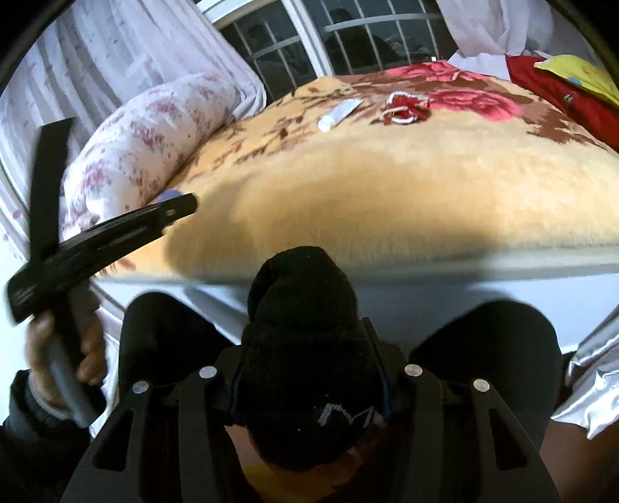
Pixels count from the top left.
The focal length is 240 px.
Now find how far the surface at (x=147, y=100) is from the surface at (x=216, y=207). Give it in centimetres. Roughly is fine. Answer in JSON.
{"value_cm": 50}
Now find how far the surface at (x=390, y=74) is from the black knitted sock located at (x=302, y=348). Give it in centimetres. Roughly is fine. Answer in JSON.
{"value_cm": 75}
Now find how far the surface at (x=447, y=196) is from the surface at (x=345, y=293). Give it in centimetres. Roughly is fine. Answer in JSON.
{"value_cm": 10}
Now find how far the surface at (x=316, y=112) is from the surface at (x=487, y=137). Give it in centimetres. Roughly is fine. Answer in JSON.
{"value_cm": 35}
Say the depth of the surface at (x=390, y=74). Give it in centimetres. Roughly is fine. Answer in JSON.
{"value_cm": 49}
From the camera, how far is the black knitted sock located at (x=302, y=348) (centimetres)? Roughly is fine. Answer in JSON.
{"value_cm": 8}
